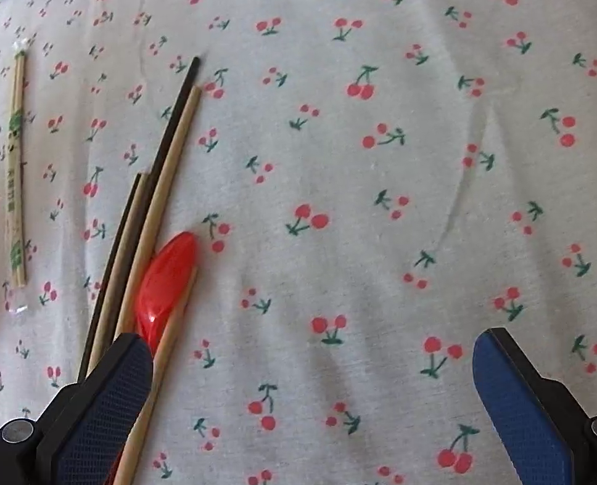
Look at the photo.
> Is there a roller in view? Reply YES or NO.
NO
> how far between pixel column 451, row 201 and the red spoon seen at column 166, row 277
120 millimetres
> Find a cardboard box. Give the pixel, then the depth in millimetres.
I'd need a view that shows the cardboard box, and this one doesn't.
